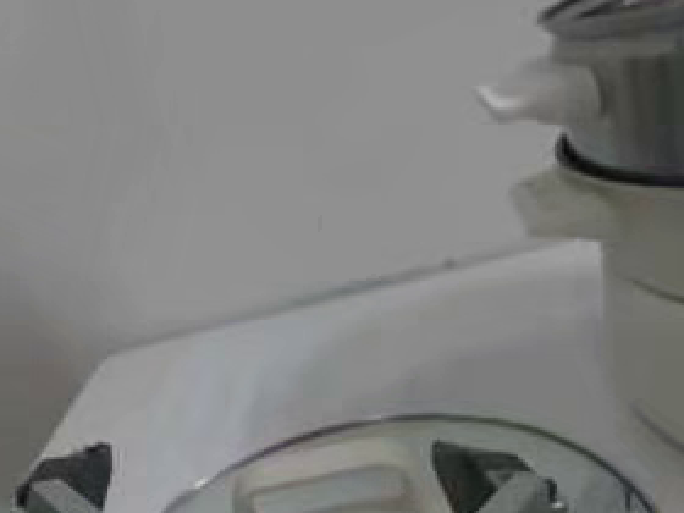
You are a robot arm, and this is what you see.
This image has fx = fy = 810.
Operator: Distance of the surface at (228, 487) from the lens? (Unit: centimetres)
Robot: 48.9 centimetres from the camera.
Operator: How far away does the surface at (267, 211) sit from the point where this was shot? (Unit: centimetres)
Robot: The camera is 74.4 centimetres from the surface at (267, 211).
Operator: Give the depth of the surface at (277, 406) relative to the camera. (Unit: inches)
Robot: Close to 22.6 inches.
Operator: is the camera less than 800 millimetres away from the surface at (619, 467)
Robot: yes
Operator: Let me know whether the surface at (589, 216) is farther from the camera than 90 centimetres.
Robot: no
